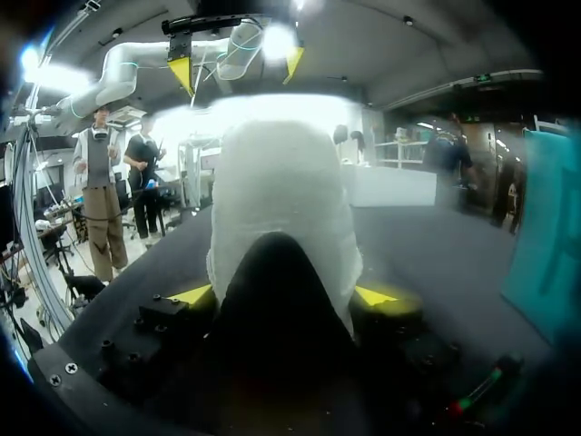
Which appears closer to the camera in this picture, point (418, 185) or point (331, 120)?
point (418, 185)

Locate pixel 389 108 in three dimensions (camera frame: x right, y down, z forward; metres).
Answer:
(2.673, -2.836, 3.706)

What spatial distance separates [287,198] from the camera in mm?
73

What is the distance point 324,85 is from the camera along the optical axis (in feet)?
12.938

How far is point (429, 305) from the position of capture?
108mm

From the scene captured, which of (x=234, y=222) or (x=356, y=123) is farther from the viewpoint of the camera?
(x=356, y=123)

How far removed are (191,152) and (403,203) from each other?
2.008m

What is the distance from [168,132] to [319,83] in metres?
3.750

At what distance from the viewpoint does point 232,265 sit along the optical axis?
3.07 inches

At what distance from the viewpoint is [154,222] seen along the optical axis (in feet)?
7.271

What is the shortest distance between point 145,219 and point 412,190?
278.0 cm

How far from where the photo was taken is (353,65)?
9.582 ft

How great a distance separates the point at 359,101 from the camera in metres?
4.066

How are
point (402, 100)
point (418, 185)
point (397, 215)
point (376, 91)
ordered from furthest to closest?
1. point (376, 91)
2. point (402, 100)
3. point (418, 185)
4. point (397, 215)

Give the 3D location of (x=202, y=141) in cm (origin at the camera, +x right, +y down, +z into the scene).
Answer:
(-80.6, -78.6, 166.6)

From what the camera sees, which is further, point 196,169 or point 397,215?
point 196,169

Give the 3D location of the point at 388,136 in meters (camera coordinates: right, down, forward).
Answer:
(2.793, -2.238, 4.217)

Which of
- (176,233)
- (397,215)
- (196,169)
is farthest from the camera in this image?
(196,169)

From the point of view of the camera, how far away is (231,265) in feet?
0.257

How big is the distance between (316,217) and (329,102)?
16.896 feet

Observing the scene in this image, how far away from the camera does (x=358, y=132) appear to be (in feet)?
14.148

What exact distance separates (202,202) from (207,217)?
213.3cm

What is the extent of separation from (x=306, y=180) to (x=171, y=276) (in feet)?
0.576
